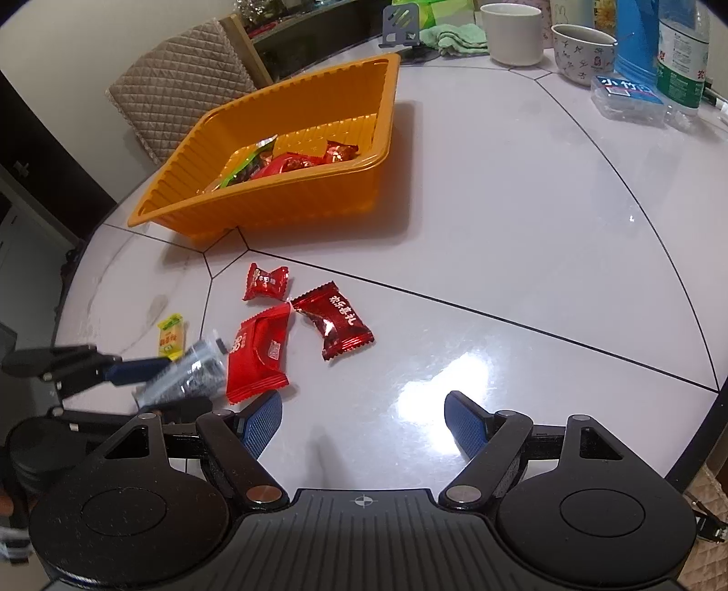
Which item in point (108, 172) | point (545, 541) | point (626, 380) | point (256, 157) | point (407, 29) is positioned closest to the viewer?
point (545, 541)

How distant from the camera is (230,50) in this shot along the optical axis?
78.2cm

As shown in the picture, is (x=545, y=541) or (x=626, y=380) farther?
(x=626, y=380)

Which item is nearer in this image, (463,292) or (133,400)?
(463,292)

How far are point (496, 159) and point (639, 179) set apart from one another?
13.8 centimetres

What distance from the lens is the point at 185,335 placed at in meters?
0.27

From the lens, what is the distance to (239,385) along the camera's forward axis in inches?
8.18

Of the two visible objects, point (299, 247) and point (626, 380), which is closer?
point (626, 380)

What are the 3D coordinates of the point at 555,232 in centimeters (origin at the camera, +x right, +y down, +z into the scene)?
(13.8, -5.9, 21.3)

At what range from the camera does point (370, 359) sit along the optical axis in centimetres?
21.2

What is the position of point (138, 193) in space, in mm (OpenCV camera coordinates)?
(-404, -217, 481)

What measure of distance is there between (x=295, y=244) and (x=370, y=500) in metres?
0.25

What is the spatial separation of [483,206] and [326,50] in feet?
4.44

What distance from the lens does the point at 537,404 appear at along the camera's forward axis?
168 mm

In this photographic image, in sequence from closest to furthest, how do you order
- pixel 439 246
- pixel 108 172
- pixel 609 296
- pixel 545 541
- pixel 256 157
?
pixel 545 541 < pixel 609 296 < pixel 439 246 < pixel 256 157 < pixel 108 172

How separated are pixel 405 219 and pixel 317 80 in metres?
0.22

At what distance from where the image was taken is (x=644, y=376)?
0.15 meters

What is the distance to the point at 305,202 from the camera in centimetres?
26.3

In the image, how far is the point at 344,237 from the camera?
267 mm

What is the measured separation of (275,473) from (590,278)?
24.2 centimetres

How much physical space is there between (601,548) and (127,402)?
352 mm

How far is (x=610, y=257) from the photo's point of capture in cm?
19.0

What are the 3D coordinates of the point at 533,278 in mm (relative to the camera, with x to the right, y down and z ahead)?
(111, -24, 203)
